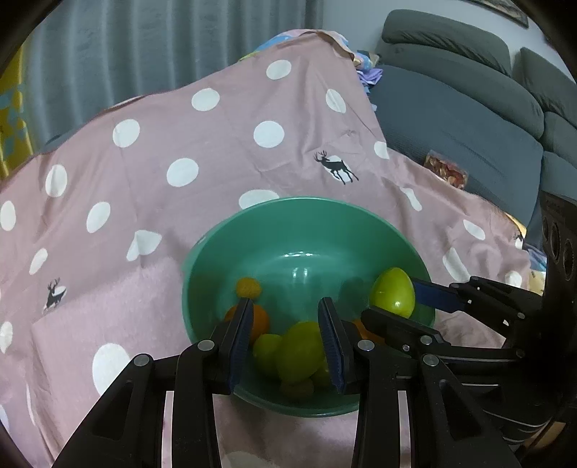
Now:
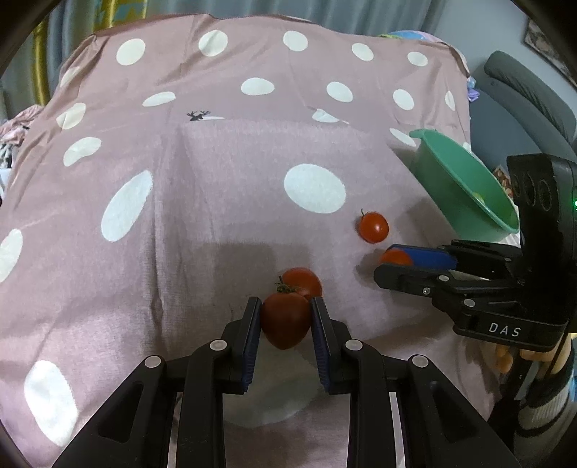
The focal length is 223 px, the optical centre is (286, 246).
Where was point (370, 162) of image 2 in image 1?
[159, 319]
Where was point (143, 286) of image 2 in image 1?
out of view
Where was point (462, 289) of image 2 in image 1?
on the gripper
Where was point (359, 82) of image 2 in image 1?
[206, 144]
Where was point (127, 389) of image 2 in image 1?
on the gripper
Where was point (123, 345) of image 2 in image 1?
out of view
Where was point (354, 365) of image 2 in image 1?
on the gripper
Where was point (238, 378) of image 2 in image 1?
on the gripper
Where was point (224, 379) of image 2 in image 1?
on the gripper
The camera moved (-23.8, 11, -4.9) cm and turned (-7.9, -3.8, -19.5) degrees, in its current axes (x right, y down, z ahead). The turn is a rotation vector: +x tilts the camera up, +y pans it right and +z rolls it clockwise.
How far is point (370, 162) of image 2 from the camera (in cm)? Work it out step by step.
Same point in image 1: (159, 319)
Lens distortion: too large to triangulate
Depth by eye ≈ 25.6 cm
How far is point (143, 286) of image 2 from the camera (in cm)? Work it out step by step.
Same point in image 1: out of view, so can't triangulate
Depth by eye ≈ 10.6 cm
